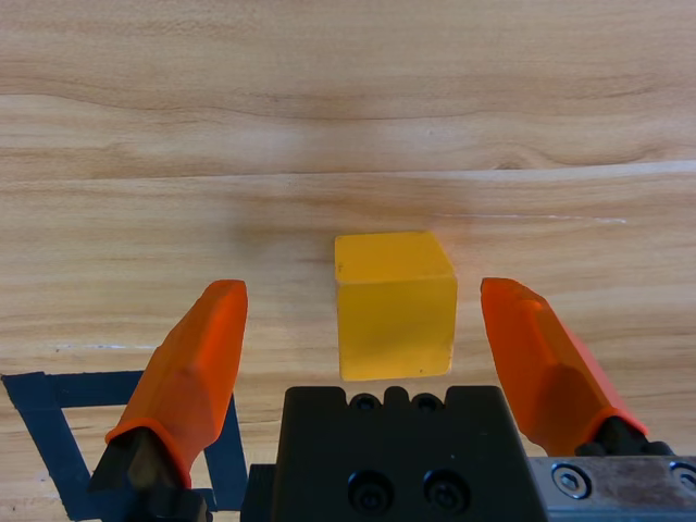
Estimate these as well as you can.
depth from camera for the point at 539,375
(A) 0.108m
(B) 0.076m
A
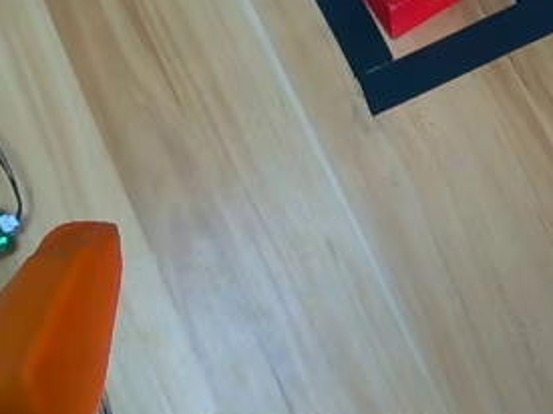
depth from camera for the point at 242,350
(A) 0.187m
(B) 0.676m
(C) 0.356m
C
